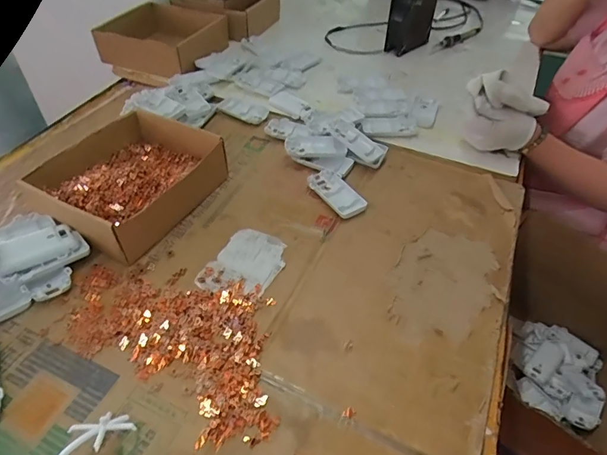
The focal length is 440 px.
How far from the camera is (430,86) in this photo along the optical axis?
812 mm

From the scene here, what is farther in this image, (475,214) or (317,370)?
(475,214)

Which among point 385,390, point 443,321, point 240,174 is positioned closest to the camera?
point 385,390

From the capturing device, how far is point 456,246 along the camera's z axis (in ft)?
1.894

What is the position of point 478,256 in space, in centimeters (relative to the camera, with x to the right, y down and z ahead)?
(22.6, 3.8, 56.7)

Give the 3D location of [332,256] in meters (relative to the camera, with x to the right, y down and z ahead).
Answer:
(0.036, 0.037, 0.553)

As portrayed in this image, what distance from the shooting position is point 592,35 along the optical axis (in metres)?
0.853

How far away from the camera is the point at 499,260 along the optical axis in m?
0.564

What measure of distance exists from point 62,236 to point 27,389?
18.1 cm

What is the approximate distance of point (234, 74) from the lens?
825mm

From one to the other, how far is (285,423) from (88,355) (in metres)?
0.215

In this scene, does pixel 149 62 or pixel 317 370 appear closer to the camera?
pixel 317 370

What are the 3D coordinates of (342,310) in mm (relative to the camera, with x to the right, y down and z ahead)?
(45, 95, 500)

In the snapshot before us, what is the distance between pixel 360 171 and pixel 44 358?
474 millimetres

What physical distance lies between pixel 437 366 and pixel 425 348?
23mm

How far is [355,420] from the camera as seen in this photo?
416mm

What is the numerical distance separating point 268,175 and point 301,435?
0.375 m

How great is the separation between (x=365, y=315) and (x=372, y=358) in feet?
0.173

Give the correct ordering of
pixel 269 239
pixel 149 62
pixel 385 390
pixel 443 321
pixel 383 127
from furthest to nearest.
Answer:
1. pixel 149 62
2. pixel 383 127
3. pixel 269 239
4. pixel 443 321
5. pixel 385 390

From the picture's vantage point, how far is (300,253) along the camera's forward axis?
1.807ft

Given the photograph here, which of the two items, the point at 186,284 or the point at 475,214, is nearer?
the point at 186,284

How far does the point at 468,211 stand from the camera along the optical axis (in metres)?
0.621

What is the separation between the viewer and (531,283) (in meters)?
0.848
